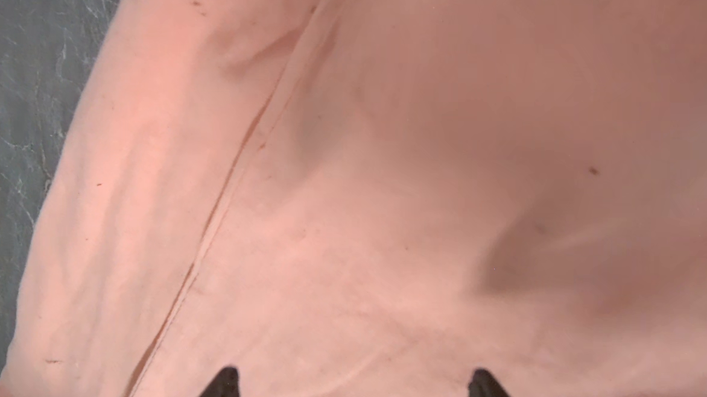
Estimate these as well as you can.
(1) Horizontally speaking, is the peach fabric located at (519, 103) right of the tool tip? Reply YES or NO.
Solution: YES
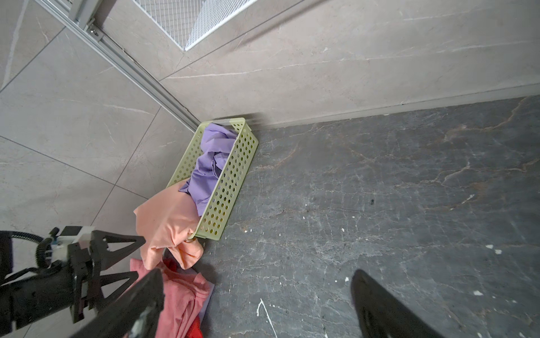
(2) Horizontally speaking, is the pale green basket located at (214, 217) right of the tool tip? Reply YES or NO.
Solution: NO
